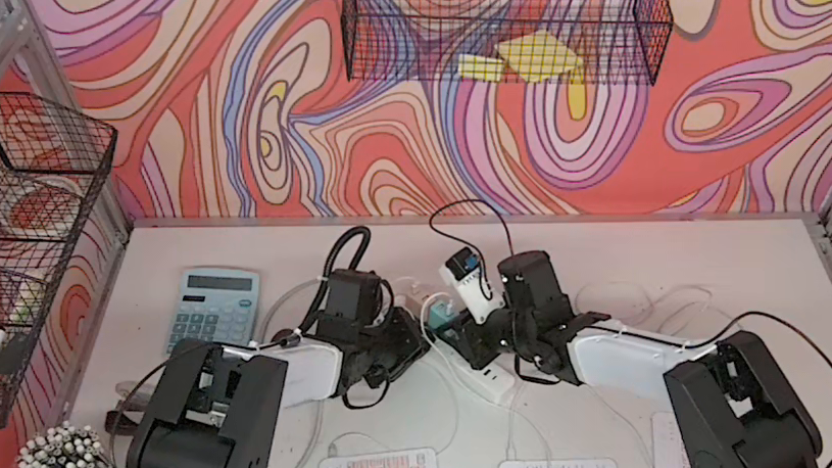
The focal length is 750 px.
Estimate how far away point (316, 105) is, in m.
1.108
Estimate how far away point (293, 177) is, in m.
1.205
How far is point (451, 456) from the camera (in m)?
0.965
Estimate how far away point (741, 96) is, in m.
1.108
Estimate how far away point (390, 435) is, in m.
0.979
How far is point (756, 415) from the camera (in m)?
0.636
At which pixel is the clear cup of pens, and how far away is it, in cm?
(63, 467), 75.2 cm
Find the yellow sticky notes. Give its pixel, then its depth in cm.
(537, 56), 92.8 cm
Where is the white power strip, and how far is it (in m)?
(496, 379), 1.013 m
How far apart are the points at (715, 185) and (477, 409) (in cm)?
56.4
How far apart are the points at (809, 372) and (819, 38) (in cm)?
61.7
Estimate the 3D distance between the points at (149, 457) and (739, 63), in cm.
91.9
